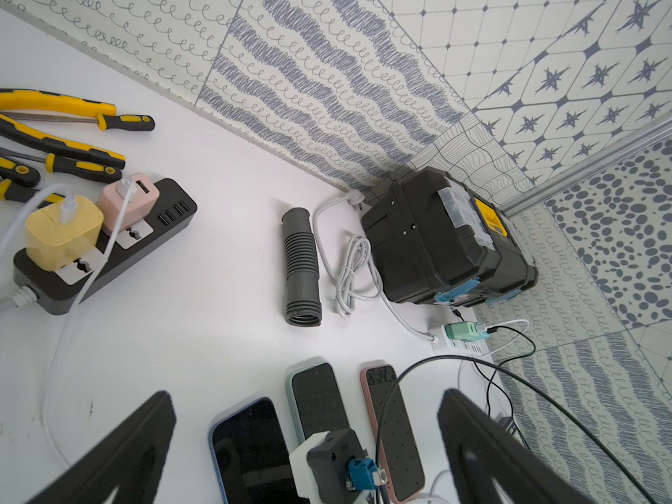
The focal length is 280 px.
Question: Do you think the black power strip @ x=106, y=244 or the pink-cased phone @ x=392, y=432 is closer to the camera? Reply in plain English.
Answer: Comparing the black power strip @ x=106, y=244 and the pink-cased phone @ x=392, y=432, the smaller distance from the camera belongs to the black power strip.

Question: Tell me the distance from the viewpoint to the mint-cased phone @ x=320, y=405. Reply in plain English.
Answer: Looking through the camera, the mint-cased phone @ x=320, y=405 is about 12.9 inches away.

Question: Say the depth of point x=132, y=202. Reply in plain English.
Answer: The z-distance from the camera to point x=132, y=202 is 8.4 inches.

